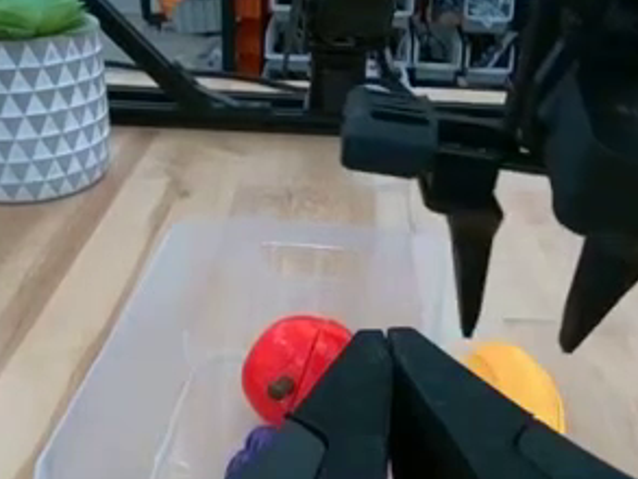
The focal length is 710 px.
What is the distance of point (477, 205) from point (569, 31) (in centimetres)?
7.4

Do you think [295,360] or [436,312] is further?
[436,312]

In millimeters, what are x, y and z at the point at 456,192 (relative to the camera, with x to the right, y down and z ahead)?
(54, -18, 278)

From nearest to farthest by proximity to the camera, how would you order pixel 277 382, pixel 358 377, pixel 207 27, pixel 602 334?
pixel 358 377, pixel 277 382, pixel 602 334, pixel 207 27

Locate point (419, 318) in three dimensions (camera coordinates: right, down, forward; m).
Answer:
(0.063, 0.050, 0.445)

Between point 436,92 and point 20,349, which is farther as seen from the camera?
point 436,92

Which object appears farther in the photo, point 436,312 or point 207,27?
point 207,27

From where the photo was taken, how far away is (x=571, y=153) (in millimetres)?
225

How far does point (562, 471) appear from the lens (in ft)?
0.205

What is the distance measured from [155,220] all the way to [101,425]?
22.2 centimetres

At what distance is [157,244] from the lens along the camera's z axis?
1.672ft

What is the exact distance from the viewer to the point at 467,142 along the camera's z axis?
279mm

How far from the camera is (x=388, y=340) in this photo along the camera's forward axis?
0.099m

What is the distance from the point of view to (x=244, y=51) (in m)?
2.715

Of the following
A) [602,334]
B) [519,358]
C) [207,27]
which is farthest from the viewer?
[207,27]

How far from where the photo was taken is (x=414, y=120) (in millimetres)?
274

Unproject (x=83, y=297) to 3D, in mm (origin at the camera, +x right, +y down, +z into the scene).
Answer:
(-151, 37, 449)

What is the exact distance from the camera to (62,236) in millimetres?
516

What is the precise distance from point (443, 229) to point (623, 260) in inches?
10.91

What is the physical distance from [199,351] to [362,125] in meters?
0.196

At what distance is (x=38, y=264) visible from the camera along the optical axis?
0.481 metres

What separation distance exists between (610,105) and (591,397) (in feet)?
0.700

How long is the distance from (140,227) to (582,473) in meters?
0.497
